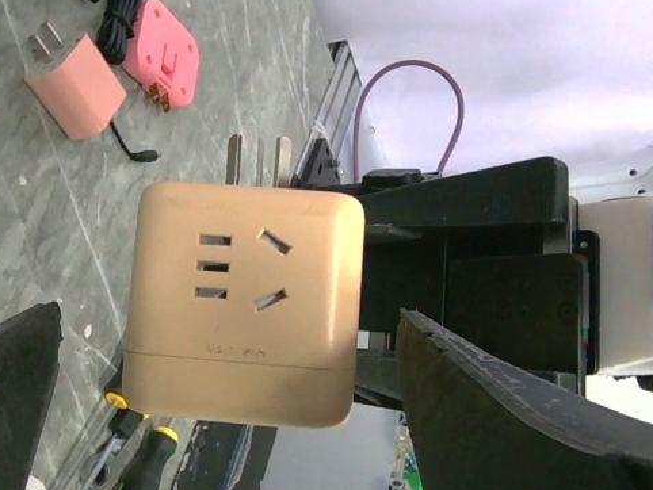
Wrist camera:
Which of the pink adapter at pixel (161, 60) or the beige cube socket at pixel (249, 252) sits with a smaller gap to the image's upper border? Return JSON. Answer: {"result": "the pink adapter"}
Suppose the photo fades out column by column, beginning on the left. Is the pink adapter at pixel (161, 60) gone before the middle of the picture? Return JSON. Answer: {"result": "yes"}
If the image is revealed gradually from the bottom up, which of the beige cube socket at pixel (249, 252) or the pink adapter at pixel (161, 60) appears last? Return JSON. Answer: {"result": "the pink adapter"}
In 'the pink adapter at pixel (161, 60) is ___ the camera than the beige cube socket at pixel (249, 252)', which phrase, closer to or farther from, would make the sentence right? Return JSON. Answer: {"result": "farther from"}
